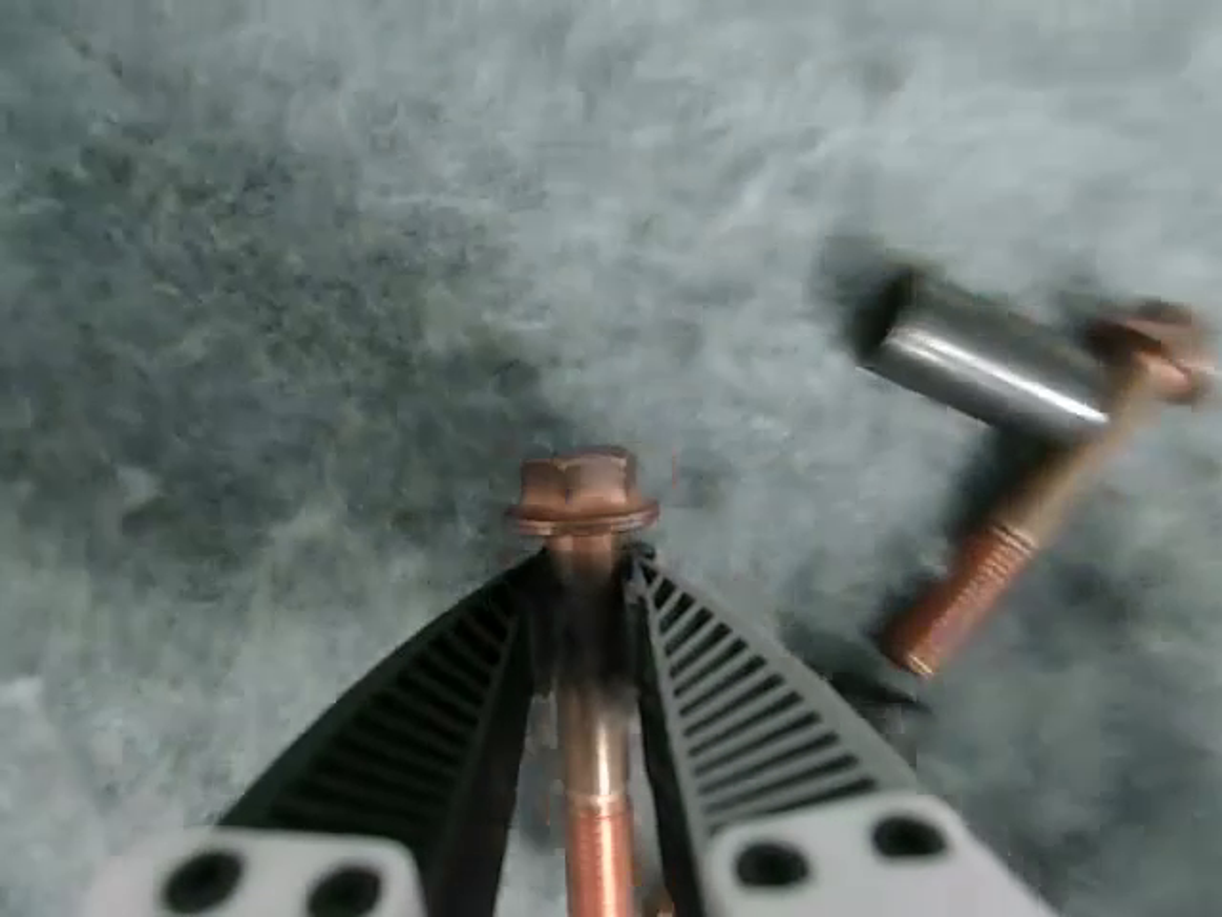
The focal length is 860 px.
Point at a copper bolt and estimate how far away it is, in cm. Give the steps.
Pixel: (583, 501)
Edges: (575, 454), (631, 832)
Span in pixels = √((631 - 575)² + (832 - 454)²) = 382 px
Physical span ≈ 5.4 cm
Distance = focal length × physical span / span in pixels = 860 × 5.4 / 382 = 12.2 cm
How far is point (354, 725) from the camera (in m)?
0.09
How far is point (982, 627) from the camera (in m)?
0.15
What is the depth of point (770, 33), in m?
0.15
